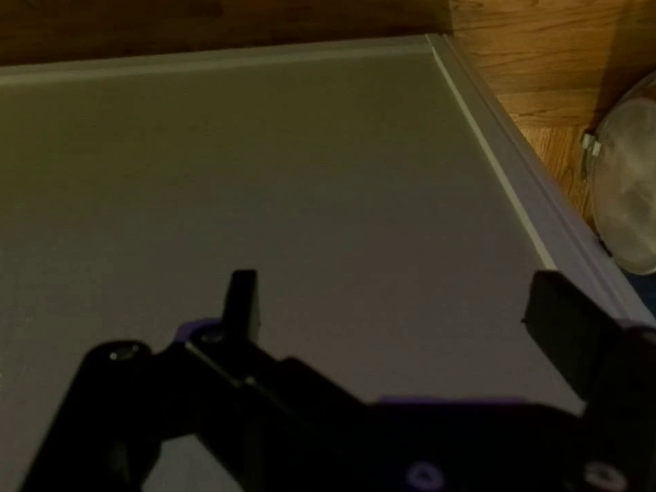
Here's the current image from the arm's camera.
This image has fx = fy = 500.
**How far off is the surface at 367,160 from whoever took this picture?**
Around 0.774m

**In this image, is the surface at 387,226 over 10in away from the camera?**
Yes

